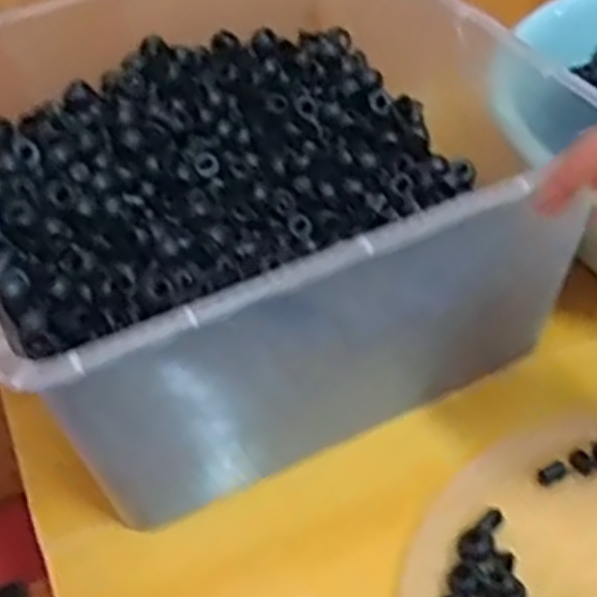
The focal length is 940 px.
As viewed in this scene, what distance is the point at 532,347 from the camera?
51.0 cm

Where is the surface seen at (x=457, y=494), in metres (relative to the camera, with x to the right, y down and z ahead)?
(0.078, 0.096, 0.447)

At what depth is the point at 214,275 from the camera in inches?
19.58

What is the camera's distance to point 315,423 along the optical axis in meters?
0.48

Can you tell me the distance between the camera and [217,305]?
359mm

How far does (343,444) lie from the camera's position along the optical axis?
0.48 m

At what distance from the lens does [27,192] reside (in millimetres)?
504

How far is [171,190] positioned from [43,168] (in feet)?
0.23

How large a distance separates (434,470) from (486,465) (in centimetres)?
2.6

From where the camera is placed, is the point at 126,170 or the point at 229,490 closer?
the point at 229,490

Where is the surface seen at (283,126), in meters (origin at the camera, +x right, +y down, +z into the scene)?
(-0.009, -0.107, 0.601)

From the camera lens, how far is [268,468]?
473mm

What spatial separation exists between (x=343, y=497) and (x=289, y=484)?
29 millimetres

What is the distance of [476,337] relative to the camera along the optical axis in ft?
1.63

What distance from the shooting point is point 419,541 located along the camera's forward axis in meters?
0.43

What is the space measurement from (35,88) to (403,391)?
1.006ft

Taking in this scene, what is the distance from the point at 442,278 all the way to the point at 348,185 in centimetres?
11.2

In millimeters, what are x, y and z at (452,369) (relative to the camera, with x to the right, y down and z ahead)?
(83, 38, 498)

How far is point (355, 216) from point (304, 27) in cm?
14.6
